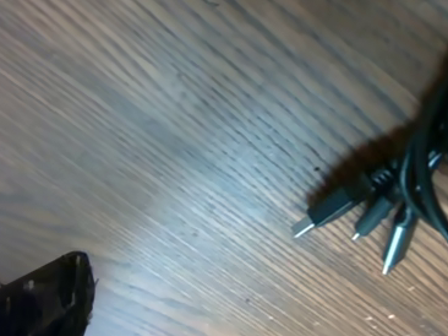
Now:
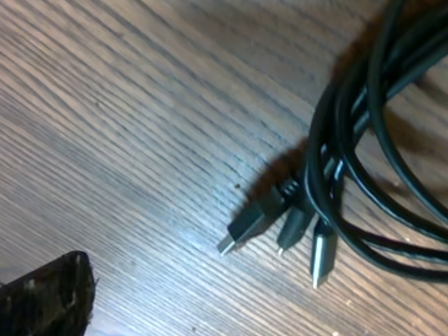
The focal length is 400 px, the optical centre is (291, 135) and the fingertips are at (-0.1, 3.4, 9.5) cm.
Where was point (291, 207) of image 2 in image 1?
[380, 197]
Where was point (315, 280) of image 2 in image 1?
[385, 267]
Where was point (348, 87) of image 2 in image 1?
out of view
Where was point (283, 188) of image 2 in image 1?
[374, 177]
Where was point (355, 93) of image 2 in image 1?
out of view
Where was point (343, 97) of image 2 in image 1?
out of view
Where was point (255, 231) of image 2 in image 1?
[334, 216]
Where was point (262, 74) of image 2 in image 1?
[364, 57]
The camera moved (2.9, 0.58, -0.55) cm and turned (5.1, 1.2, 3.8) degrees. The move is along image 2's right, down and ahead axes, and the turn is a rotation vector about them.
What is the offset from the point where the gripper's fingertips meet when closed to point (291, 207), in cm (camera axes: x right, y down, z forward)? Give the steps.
Match in image 1: (380, 197)
Lens distortion: small
With the camera's turn undone = (380, 197) rotated by (-5.1, -1.2, -3.8) degrees = (378, 228)
Shift in x = 378 − 291 = 87 px
Pixels from centre = 378 − 291 = 87 px
Depth = (focal length × move right − pixels from centre × move ahead) ÷ shift = (400 × 2.9 − 87 × (-0.55)) ÷ 87 = (1160 − (-47.85)) ÷ 87 = 1207.85 ÷ 87 = 13.9 cm
Right of the camera = (x − centre x) × depth ÷ focal length = (291 − 291) × 13.9 ÷ 400 = 0.0 cm
Down from the camera = (y − centre y) × depth ÷ focal length = (207 − 135) × 13.9 ÷ 400 = 2.5 cm
From the fingertips = (right, down, depth) − fingertips = (0.0, 2.5, 13.9) − (-0.1, 3.4, 9.5) = (0.1, -0.9, 4.4) cm
If I closed now, would that point be between the fingertips? no
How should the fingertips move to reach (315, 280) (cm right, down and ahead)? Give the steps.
Match in image 1: (385, 267)
Lens distortion: small
With the camera's turn undone = (385, 267) rotated by (-5.1, -1.2, -3.8) degrees = (389, 300)
Shift in x = 389 − 315 = 74 px
Pixels from centre = 389 − 291 = 98 px
Depth = (focal length × move right − pixels from centre × move ahead) ÷ shift = (400 × 2.9 − 98 × (-0.55)) ÷ 74 = (1160 − (-53.9)) ÷ 74 = 1213.9 ÷ 74 = 16.4 cm
Right of the camera = (x − centre x) × depth ÷ focal length = (315 − 291) × 16.4 ÷ 400 = 1.0 cm
Down from the camera = (y − centre y) × depth ÷ focal length = (280 − 135) × 16.4 ÷ 400 = 5.9 cm
From the fingertips = (right, down, depth) − fingertips = (1.0, 5.9, 16.4) − (-0.1, 3.4, 9.5) = (1.1, 2.5, 6.9) cm
If I closed now, would that point be between the fingertips? no
